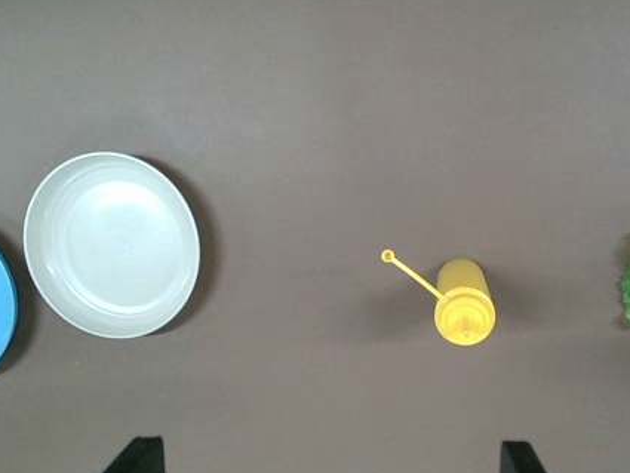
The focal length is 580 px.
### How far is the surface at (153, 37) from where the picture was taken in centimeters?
approximately 61cm

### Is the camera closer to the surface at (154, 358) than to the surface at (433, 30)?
no

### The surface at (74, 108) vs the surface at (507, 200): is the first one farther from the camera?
yes

